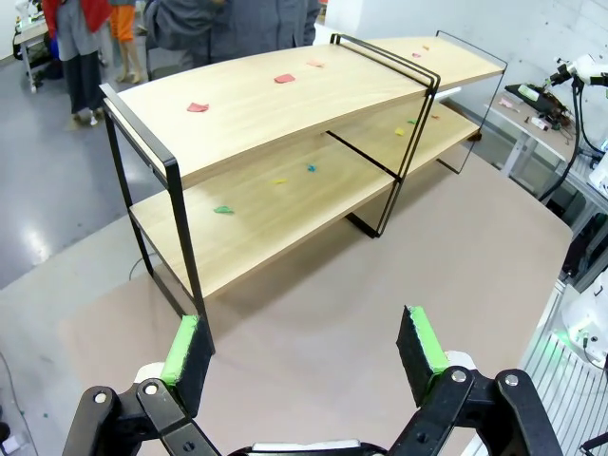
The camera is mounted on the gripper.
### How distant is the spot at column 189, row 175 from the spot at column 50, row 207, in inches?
About 82.8 in

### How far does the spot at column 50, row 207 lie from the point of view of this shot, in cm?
About 173.4 cm

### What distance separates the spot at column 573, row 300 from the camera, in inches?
About 31.0 in

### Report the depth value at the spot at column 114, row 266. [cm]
About 140.7 cm

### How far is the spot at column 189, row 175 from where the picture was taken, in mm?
About 259 mm

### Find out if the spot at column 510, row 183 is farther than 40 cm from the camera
Yep

